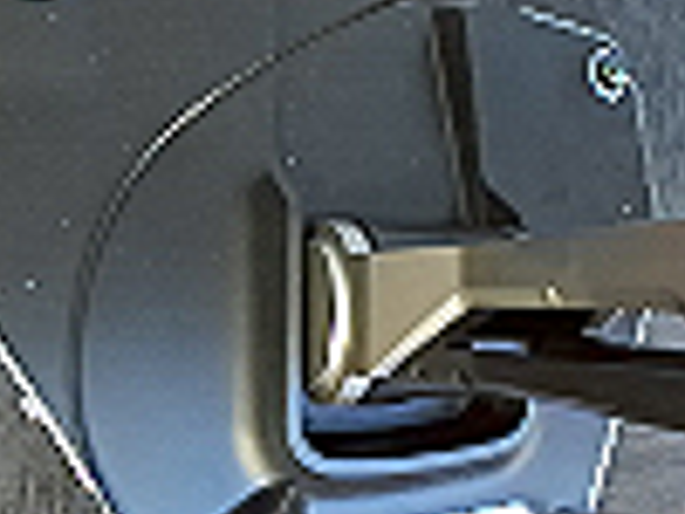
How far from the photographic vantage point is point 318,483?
44.3cm

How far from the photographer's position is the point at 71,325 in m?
0.416

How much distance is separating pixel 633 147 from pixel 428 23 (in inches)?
11.09

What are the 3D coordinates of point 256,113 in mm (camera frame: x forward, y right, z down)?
(504, -69, -117)

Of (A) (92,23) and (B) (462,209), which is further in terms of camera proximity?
(B) (462,209)

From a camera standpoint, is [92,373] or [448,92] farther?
[448,92]

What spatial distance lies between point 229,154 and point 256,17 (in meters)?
0.118

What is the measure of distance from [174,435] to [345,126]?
0.315m

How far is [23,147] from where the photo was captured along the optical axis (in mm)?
423

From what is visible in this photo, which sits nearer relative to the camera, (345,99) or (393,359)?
(393,359)

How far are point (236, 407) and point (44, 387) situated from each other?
12.4 cm

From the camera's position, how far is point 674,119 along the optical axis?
1.138 meters

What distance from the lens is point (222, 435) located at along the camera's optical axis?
17.27 inches

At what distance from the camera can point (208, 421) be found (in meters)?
0.438

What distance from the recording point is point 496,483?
523 mm

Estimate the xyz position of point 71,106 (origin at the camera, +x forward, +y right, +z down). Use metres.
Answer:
(0.440, -0.189, -0.106)

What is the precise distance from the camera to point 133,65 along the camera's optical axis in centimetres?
46.3

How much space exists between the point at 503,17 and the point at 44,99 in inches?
17.59

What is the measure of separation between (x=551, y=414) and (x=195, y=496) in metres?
0.327

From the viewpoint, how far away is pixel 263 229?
0.486 m

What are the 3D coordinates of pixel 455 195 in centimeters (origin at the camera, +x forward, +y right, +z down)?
(60.9, 11.3, -6.2)
